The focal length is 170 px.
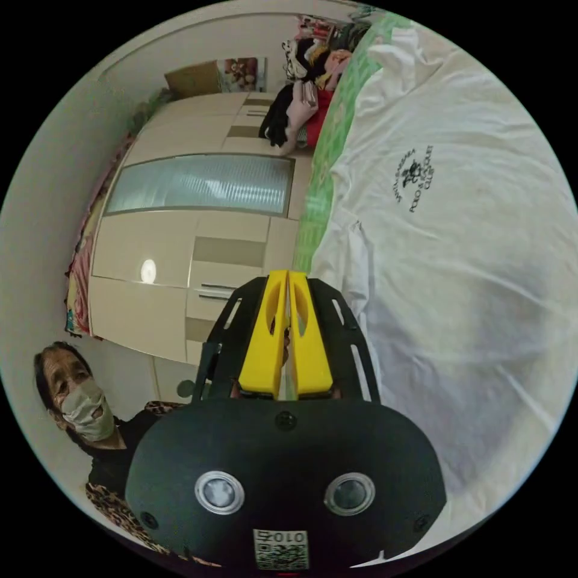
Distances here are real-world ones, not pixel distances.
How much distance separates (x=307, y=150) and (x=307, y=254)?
2.921 ft

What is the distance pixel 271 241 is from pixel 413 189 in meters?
0.90

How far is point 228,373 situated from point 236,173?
120.8 cm

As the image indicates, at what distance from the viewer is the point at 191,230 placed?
88.1cm

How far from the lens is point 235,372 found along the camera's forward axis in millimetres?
62

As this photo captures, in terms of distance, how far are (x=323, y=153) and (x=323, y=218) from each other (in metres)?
0.27

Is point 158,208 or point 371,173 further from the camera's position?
point 158,208

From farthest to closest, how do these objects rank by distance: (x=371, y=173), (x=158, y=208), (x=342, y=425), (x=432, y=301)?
(x=158, y=208), (x=371, y=173), (x=432, y=301), (x=342, y=425)

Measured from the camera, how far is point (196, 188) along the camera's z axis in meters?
0.87

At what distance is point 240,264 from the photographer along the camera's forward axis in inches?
37.12

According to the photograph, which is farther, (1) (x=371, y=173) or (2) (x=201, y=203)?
(2) (x=201, y=203)

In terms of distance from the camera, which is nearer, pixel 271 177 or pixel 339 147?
pixel 339 147

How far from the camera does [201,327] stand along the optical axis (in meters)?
0.94

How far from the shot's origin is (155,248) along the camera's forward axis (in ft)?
2.83

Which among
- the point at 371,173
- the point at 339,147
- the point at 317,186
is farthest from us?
the point at 317,186

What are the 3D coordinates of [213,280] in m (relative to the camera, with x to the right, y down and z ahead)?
(-0.442, -0.085, 0.927)

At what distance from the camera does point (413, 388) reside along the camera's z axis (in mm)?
93

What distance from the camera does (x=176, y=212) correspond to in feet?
2.82

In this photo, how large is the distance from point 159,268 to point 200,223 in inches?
15.28

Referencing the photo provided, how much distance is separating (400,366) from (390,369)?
13mm

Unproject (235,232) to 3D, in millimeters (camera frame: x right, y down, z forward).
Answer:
(-315, -368, 920)

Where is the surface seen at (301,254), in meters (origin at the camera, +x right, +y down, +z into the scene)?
(0.046, -0.145, 0.591)

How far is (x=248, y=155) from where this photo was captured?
884 millimetres
